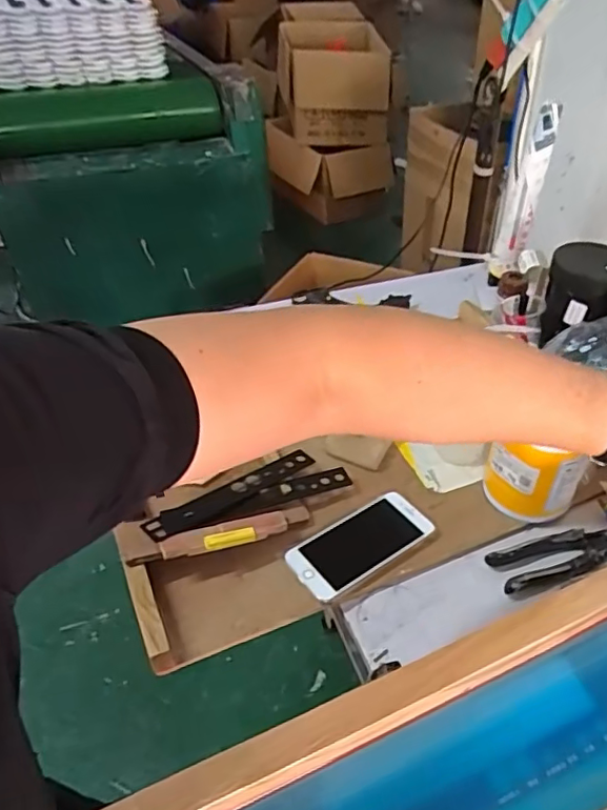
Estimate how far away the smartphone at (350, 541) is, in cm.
64.3
